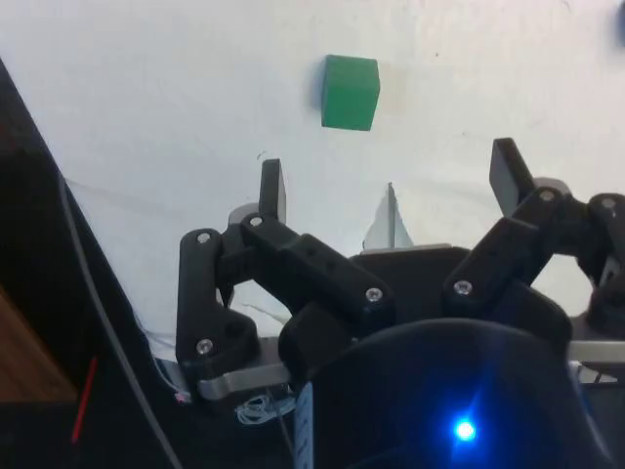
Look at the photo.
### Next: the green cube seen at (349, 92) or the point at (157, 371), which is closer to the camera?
green cube seen at (349, 92)

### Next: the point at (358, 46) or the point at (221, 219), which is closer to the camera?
point at (358, 46)

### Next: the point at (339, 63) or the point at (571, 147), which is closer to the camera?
point at (339, 63)

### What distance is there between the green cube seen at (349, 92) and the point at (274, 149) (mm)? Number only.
140

